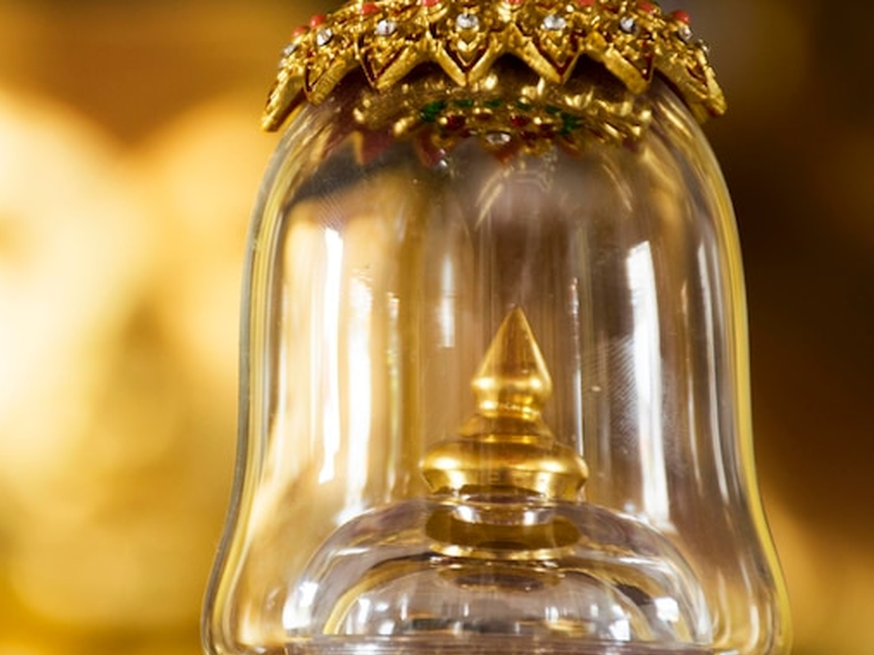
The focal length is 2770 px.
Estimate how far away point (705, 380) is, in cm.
48.5
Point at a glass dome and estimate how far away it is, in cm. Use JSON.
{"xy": [495, 395], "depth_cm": 46.4}
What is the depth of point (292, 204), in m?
0.489
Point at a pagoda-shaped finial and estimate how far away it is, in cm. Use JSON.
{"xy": [509, 428], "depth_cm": 46.1}
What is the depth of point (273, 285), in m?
0.493
